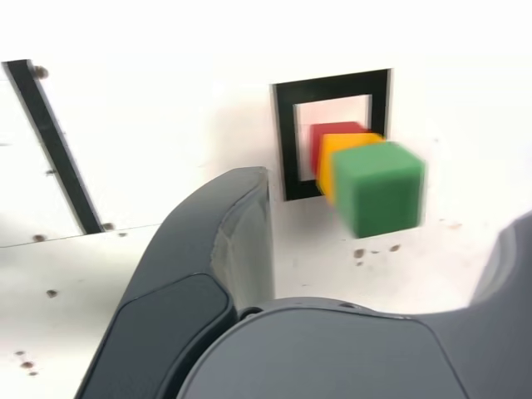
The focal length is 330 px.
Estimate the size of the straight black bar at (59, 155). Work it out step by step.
Physical size ≈ 14.8 cm
Edges: (15, 61), (96, 233)
Size in pixels = √((96 - 15)² + (233 - 61)²) = 190 px
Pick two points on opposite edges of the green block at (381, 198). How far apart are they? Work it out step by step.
Physical size ≈ 5.5 cm
Edges: (373, 144), (387, 232)
Size in pixels = √((387 - 373)² + (232 - 144)²) = 89 px
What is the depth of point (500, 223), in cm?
34.8
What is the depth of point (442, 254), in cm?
36.0
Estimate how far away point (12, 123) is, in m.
0.248
